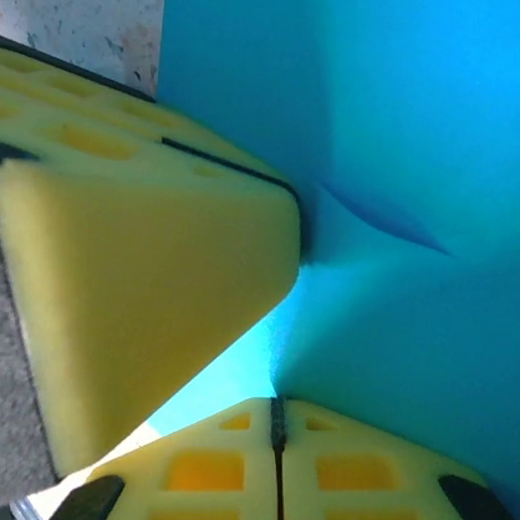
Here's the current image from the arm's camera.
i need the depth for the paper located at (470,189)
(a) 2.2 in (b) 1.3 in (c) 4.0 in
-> a
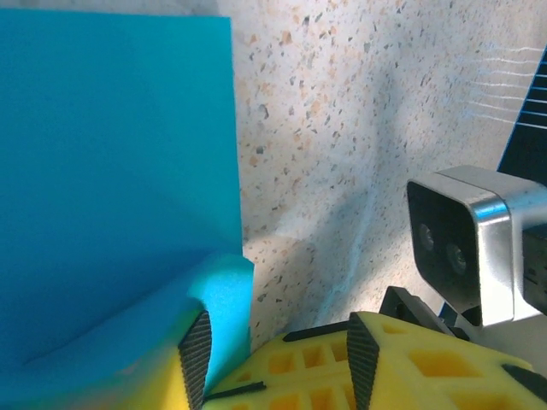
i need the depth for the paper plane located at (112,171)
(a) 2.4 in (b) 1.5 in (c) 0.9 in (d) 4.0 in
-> a
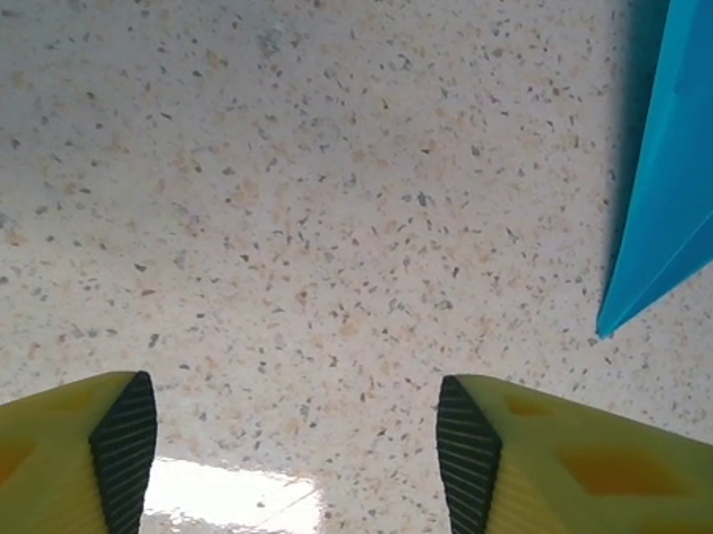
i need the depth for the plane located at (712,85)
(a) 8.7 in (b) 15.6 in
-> a
